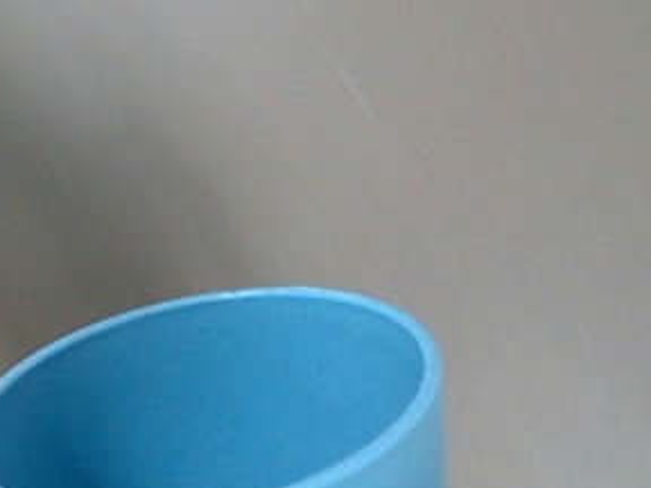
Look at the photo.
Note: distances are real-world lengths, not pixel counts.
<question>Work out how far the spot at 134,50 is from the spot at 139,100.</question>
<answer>Straight line: 1.9 cm.</answer>
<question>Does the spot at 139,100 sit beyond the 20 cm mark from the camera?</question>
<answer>Yes.</answer>
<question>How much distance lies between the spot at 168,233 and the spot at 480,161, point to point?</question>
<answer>I get 12.0 cm.</answer>
